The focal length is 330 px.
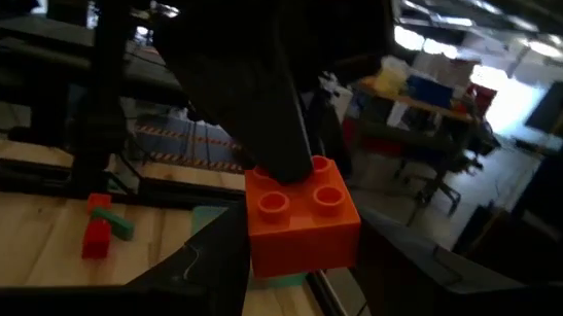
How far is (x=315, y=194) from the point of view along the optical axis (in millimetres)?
97

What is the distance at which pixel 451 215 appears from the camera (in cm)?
346.9

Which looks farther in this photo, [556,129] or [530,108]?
[530,108]

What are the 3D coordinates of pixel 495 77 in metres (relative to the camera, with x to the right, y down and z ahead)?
(2.703, -1.016, 4.259)

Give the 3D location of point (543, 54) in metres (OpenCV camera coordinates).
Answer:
(3.127, -1.241, 4.029)

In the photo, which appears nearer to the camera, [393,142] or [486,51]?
[393,142]

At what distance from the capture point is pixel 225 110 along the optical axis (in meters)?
0.118

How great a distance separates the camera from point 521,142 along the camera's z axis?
358.6 cm

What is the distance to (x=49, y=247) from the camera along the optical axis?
442 mm

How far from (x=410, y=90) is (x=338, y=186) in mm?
3349

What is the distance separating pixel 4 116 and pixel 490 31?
5242 millimetres

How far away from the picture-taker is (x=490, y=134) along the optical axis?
3.604 m

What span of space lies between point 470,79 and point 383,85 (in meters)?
1.223

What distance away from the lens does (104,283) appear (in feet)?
1.370

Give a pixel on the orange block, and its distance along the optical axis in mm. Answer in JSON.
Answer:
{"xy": [302, 224], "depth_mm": 91}

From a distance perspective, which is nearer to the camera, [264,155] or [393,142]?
[264,155]

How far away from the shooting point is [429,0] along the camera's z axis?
171.45 inches

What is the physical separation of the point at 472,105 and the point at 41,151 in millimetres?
3868
